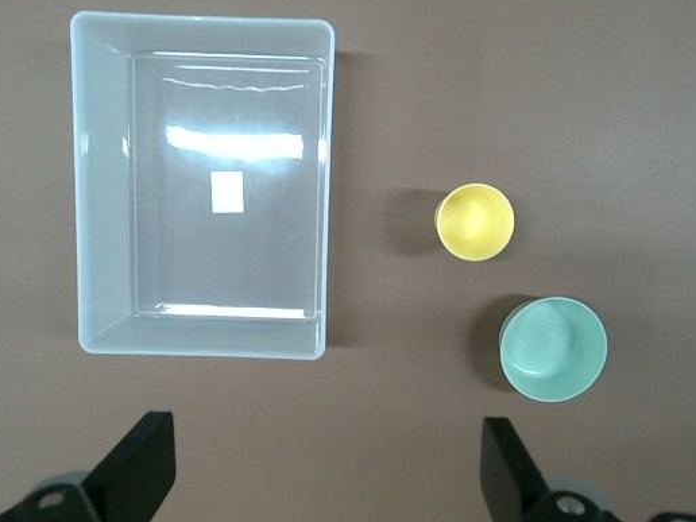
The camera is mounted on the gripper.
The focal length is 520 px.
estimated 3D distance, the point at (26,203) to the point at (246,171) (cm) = 25.2
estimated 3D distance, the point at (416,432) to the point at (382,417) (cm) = 4.5
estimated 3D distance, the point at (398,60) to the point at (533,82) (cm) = 15.3
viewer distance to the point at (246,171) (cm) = 58.9
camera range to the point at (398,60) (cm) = 57.1
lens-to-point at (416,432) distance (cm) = 63.3
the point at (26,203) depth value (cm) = 59.5
